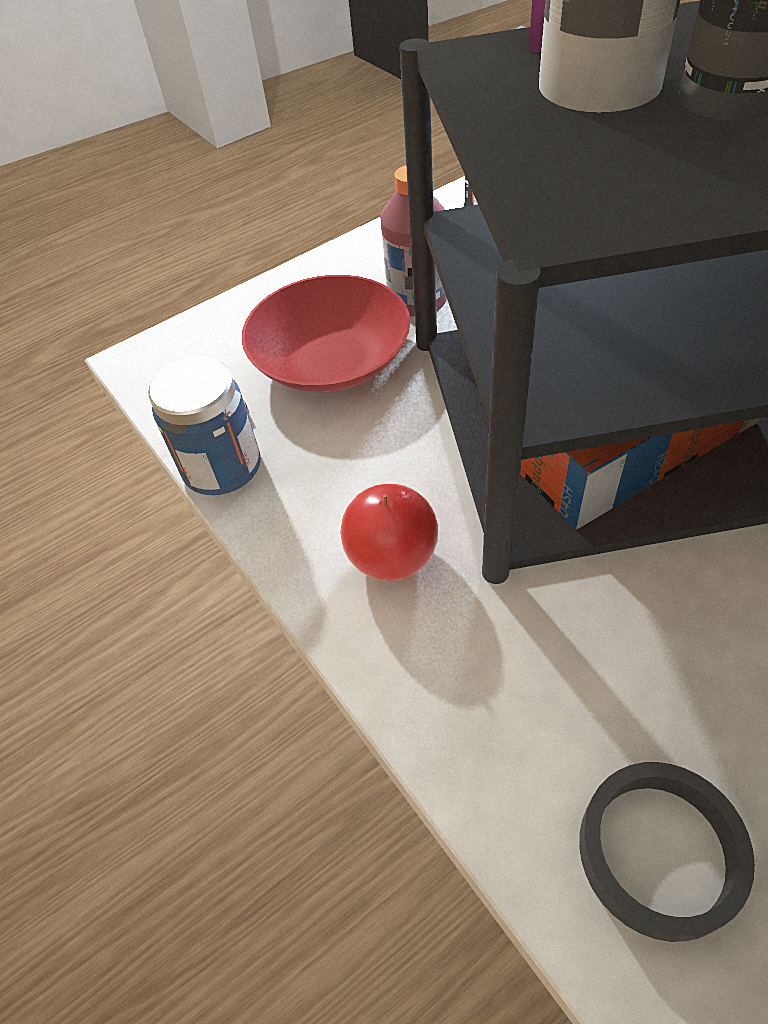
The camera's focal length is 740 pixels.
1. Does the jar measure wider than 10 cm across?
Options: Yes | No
No
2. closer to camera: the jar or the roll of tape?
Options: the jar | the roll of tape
the roll of tape
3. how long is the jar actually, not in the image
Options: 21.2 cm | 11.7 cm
11.7 cm
